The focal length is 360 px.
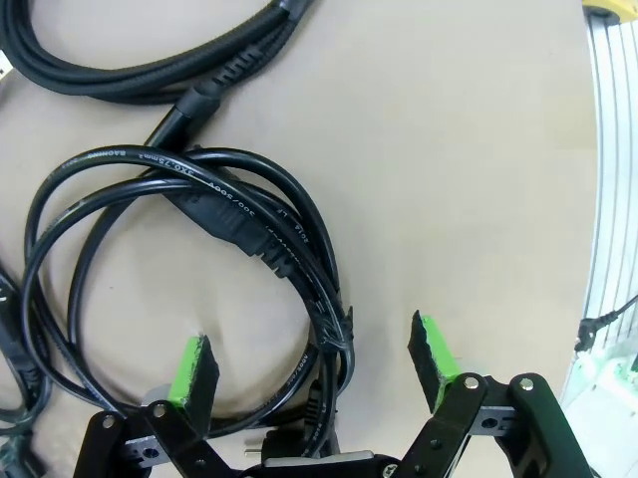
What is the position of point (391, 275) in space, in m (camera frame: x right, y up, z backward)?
(0.031, -0.014, -0.158)

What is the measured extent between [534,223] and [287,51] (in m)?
0.14

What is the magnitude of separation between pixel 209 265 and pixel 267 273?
25 mm

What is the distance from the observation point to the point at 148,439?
0.09 metres

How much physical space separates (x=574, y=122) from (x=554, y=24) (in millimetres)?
53

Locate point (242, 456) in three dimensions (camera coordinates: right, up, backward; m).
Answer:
(-0.045, -0.123, -0.182)

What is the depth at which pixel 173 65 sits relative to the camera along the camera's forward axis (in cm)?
11.5

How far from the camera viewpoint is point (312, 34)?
127mm

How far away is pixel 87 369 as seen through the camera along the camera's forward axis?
0.15 m

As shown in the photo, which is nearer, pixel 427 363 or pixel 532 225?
pixel 427 363

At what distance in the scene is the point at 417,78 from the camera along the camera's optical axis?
136mm

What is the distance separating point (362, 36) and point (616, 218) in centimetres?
39.1

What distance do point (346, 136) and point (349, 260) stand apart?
0.05 m

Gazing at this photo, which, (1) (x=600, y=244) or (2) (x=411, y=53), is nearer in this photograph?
(2) (x=411, y=53)

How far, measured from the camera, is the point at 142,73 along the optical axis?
0.11 meters

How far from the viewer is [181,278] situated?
0.492 feet

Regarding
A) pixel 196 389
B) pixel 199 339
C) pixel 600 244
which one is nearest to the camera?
pixel 196 389

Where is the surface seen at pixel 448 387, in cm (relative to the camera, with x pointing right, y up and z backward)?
(4.1, -4.6, -10.5)

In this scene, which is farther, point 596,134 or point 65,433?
point 65,433

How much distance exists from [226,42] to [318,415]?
0.523ft

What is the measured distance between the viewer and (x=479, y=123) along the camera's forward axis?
0.14 m

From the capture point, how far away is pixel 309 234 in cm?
14.0

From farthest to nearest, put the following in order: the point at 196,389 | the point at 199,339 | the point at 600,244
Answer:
1. the point at 600,244
2. the point at 199,339
3. the point at 196,389
